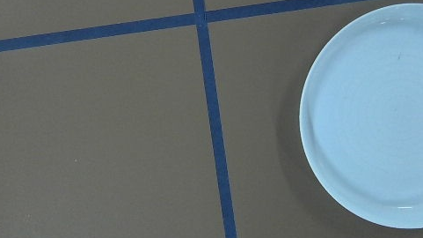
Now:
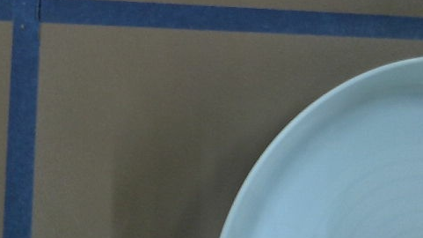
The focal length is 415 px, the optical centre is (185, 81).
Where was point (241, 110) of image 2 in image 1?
[293, 52]
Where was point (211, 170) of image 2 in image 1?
[284, 82]
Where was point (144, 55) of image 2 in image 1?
[244, 34]
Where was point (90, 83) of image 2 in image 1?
[222, 51]
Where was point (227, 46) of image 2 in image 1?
[282, 23]
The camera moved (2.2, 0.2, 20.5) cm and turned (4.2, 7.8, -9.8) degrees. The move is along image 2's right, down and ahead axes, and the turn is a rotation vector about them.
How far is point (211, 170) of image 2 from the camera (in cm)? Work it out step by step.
In image 1: (284, 82)
Lens distortion: small
With the camera's turn undone = (284, 82) rotated by (-4.2, -7.8, 9.8) degrees = (222, 124)
Disparity in y = 124 - 170 = -46 px
Pixels from centre = 124 - 81 = 43 px
Depth = (focal length · move down - pixels from centre · move ahead) / disparity = (415 · 0.2 - 43 · 20.5) / (-46) = (83 - 881.5) / (-46) = -798.5 / (-46) = 17.4 cm
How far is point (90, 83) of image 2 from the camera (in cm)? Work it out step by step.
In image 1: (222, 51)
Lens distortion: small
With the camera's turn undone = (222, 51) rotated by (-4.2, -7.8, 9.8) degrees = (168, 83)
Disparity in x = 168 - 90 = 78 px
Pixels from centre = 168 - 185 = -17 px
Depth = (focal length · move right - pixels from centre · move ahead) / disparity = (415 · 2.2 - (-17) · 20.5) / 78 = (913 - (-348.5)) / 78 = 1261.5 / 78 = 16.2 cm
